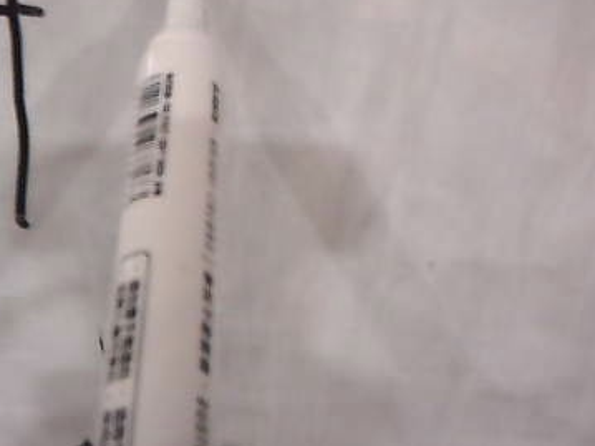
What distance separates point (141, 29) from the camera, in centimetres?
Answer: Point (141, 29) sits about 15 centimetres away.
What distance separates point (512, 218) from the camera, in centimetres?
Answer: Point (512, 218) sits about 17 centimetres away.
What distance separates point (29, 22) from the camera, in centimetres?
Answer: Point (29, 22) sits about 15 centimetres away.
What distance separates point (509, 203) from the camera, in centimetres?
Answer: Point (509, 203) sits about 17 centimetres away.
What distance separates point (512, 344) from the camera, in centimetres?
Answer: Point (512, 344) sits about 19 centimetres away.
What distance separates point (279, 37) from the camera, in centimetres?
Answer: Point (279, 37) sits about 15 centimetres away.
